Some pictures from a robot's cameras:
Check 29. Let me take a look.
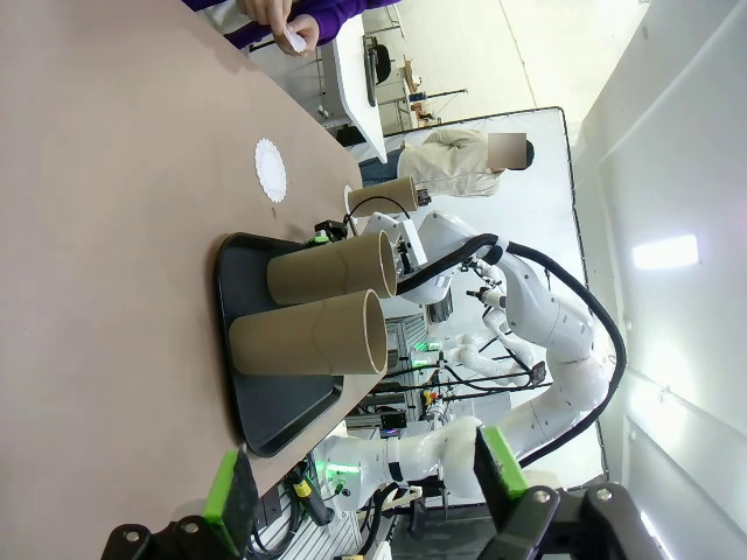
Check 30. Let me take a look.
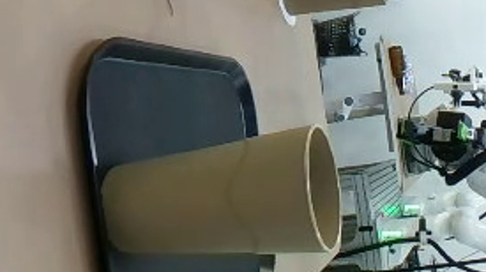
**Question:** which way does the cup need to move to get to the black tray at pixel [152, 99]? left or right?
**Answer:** left

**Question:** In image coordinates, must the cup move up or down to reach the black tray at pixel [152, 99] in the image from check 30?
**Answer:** up

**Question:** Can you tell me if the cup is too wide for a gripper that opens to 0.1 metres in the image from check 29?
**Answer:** no

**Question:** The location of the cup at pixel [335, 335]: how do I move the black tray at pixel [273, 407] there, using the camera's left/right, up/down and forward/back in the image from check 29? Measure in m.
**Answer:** right 0.088 / up 0.106 / back 0.125

